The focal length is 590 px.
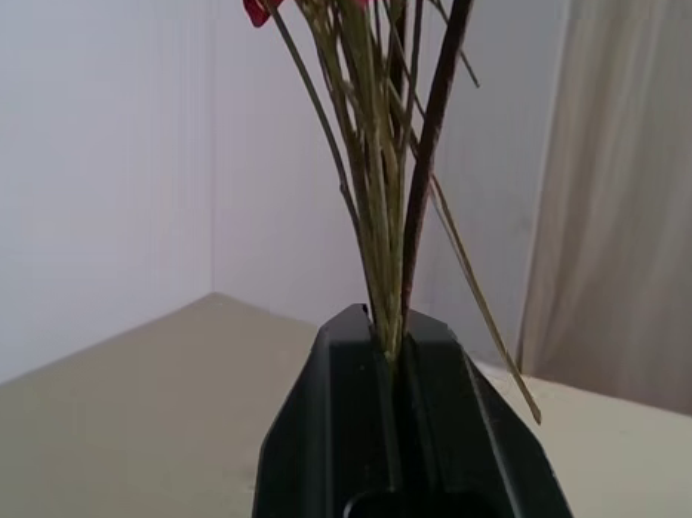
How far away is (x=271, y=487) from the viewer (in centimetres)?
6.3

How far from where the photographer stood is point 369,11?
72 millimetres

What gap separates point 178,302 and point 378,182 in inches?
34.33

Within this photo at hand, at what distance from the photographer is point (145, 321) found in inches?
33.23

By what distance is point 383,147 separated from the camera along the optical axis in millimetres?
74

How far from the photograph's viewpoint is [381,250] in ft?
0.258

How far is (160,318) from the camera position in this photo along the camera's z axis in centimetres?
87.2

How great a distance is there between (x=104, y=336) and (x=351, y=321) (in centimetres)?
77.6

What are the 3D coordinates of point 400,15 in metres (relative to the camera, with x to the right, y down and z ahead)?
(0.008, -0.033, 0.081)

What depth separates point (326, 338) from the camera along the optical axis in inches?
3.15

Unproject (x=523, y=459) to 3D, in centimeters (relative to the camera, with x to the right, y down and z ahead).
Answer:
(2.0, 2.3, 6.5)

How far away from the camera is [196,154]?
87.6 cm

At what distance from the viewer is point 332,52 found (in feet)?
0.250

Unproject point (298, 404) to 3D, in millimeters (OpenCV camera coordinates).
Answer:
(-6, 18, 71)
